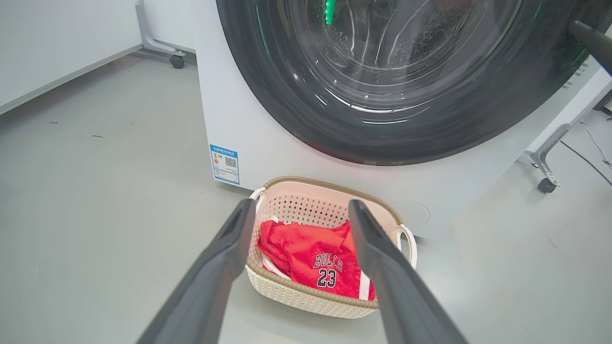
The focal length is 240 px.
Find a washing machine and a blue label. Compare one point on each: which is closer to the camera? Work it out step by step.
Washing machine: pixel (387, 98), depth ≈ 37.0 cm
Blue label: pixel (224, 156), depth ≈ 50.9 cm
Comparison: 37.0 < 50.9
Answer: washing machine
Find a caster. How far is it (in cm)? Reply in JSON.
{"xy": [177, 61], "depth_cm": 90.3}
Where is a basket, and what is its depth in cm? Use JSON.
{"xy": [304, 201], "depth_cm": 47.0}
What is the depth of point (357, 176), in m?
0.488
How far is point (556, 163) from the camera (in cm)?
100.6
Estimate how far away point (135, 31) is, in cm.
89.1
